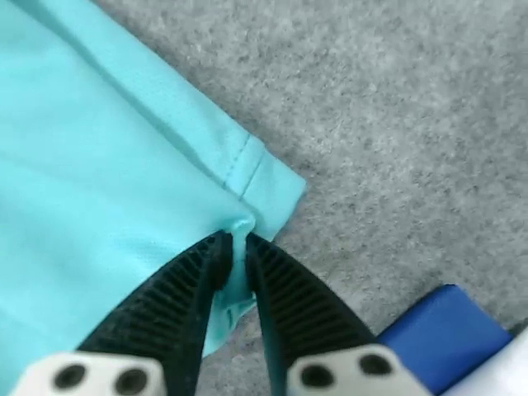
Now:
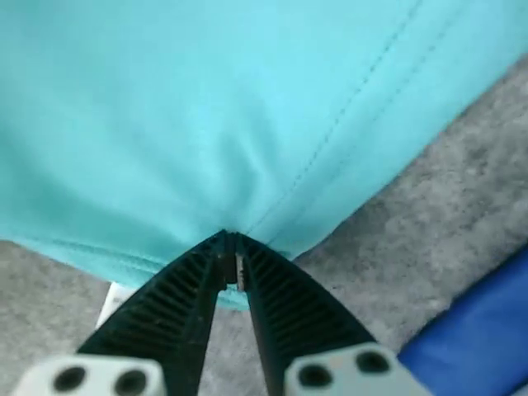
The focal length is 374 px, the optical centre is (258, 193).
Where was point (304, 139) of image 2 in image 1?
hidden
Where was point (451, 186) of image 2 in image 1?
hidden
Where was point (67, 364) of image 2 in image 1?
on the gripper
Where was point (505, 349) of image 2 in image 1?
out of view
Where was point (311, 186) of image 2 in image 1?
hidden
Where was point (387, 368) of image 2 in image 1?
on the gripper
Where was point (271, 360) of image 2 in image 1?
on the gripper
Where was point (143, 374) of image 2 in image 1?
on the gripper
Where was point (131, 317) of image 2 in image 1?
on the gripper
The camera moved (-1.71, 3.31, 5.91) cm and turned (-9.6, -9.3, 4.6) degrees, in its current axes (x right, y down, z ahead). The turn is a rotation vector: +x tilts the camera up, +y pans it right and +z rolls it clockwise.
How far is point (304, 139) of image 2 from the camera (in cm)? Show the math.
In image 1: hidden, so can't triangulate
Estimated depth ≈ 11.1 cm
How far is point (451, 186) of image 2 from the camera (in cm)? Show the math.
In image 1: hidden, so can't triangulate
Estimated depth ≈ 11.5 cm
